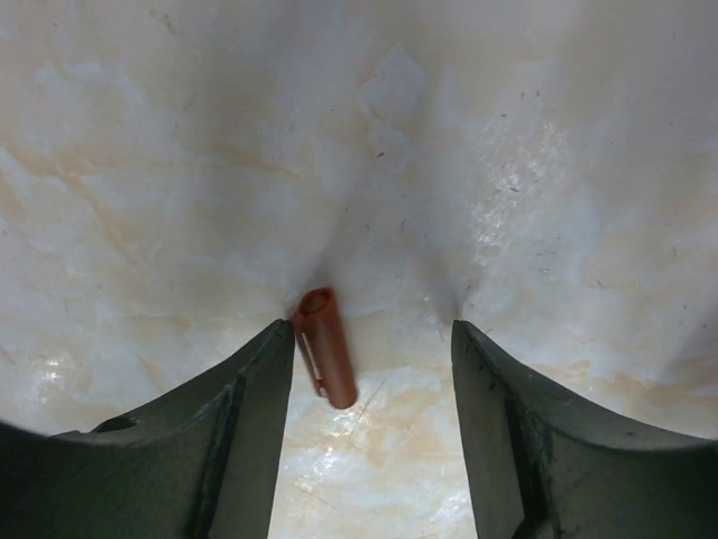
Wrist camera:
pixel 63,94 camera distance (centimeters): 12
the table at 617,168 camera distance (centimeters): 13
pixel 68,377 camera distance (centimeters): 17
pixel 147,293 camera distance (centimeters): 15
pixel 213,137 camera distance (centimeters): 13
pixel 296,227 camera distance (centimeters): 14
